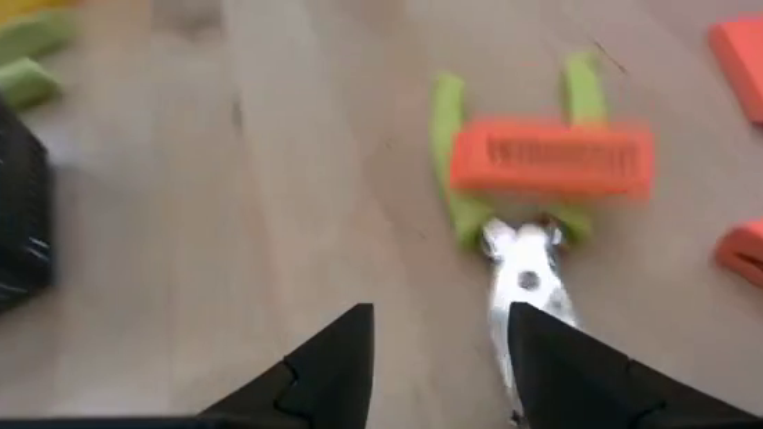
What move do the gripper fingers need, in their own frame, to reach the black basket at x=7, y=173? Answer in inches. Use a full sentence.
The arm brings its fingertips to the black basket by translating the gripper 7.0 inches left, 0.7 inches up and 3.5 inches forward.
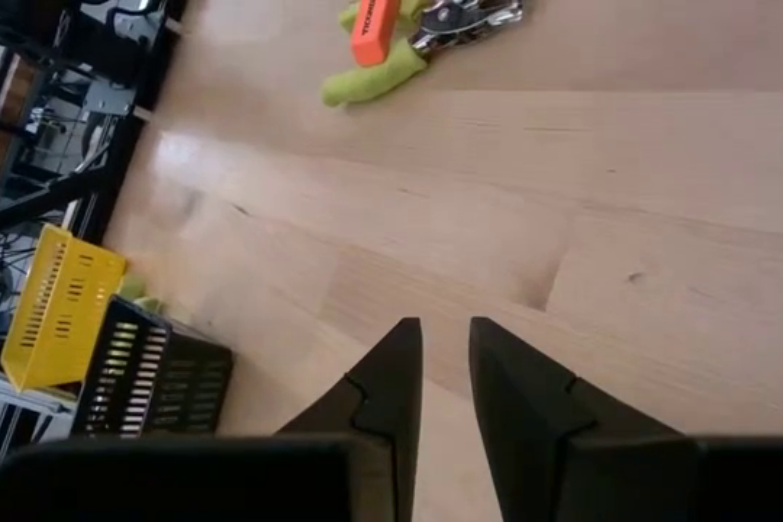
What move do the gripper fingers need, in their own frame, to reach the pliers? Answer in inches. Use a full sentence.
The arm brings its fingertips to the pliers by translating the gripper 0.5 inches right, 3.3 inches up and 6.9 inches forward.
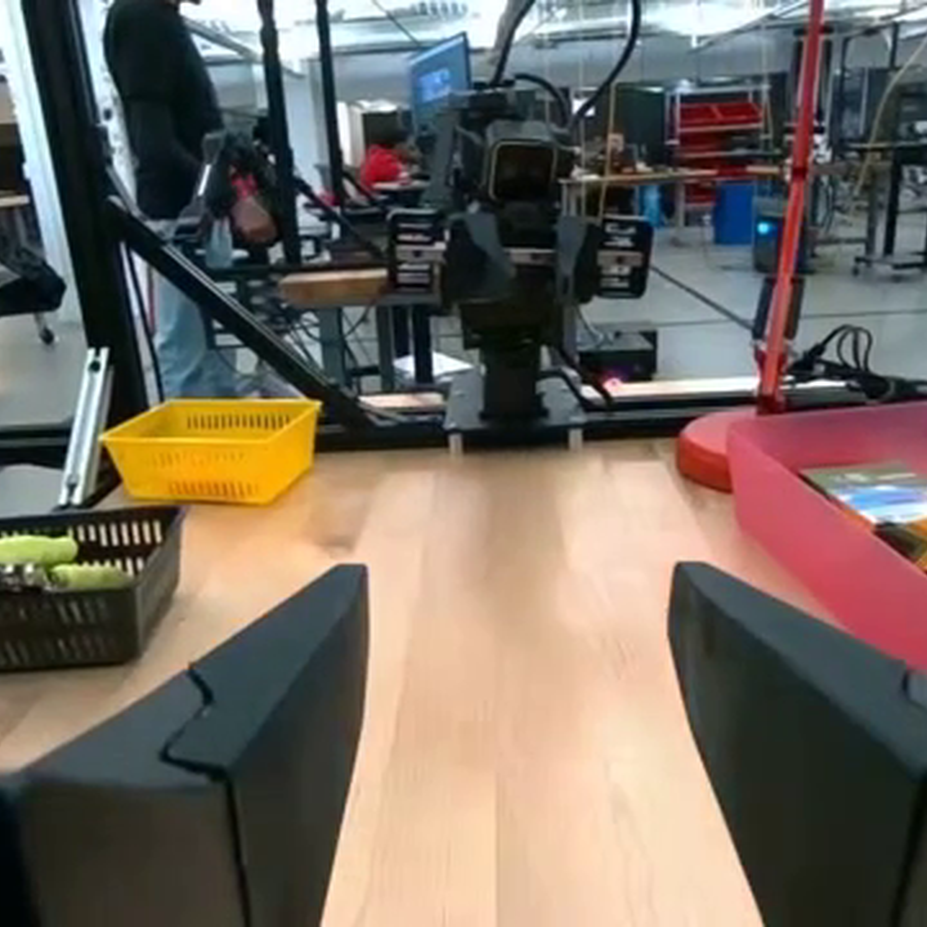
What move do the gripper fingers need, in their own frame, to reach the black basket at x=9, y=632? Answer in inches. Use a full sentence.
The arm brings its fingertips to the black basket by translating the gripper 9.4 inches left, 7.1 inches down and 10.9 inches forward.
